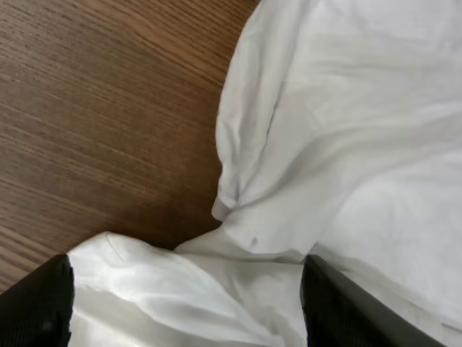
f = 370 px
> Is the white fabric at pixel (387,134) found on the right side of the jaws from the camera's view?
Yes.
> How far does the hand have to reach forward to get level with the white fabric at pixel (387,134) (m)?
0.135 metres.
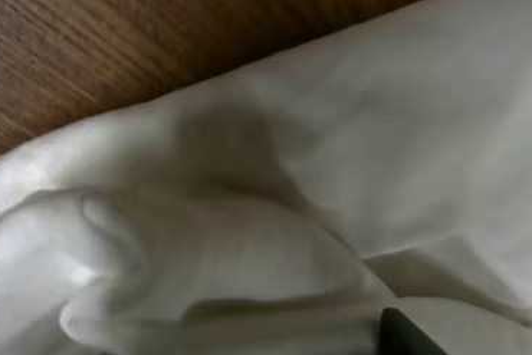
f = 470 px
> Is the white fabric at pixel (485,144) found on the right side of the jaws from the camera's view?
Yes.
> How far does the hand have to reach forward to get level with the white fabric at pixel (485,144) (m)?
0.030 metres.
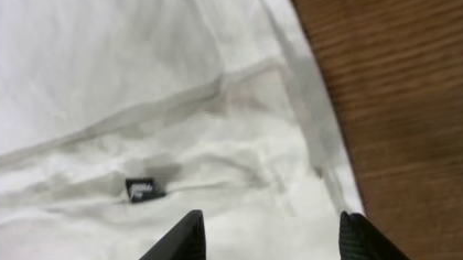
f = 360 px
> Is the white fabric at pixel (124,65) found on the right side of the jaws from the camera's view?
No.
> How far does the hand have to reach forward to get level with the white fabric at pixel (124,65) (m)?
0.087 metres.
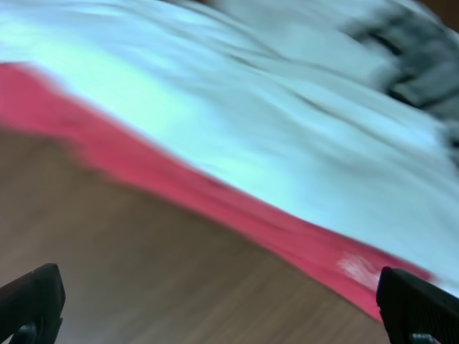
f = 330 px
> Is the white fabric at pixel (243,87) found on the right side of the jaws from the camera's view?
Yes.
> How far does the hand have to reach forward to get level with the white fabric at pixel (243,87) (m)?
0.206 metres.
